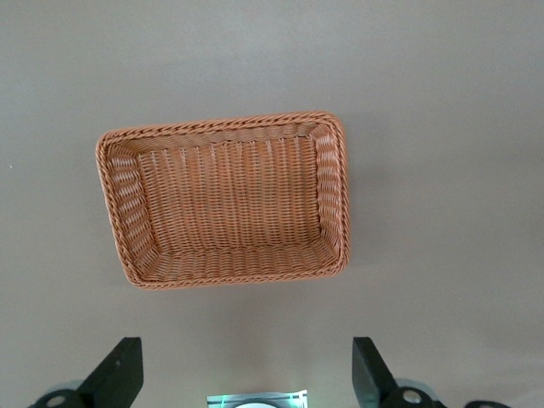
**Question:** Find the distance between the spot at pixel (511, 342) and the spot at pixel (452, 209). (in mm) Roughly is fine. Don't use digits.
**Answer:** two hundred eighty-six millimetres

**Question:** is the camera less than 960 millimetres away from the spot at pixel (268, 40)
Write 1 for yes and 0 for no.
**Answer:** 1

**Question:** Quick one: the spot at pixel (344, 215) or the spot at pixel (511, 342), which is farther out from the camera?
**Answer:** the spot at pixel (511, 342)

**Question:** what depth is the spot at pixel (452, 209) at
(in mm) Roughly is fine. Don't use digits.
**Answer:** five hundred seventy millimetres

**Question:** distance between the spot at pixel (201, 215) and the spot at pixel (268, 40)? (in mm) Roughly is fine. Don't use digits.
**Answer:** two hundred eighty-one millimetres

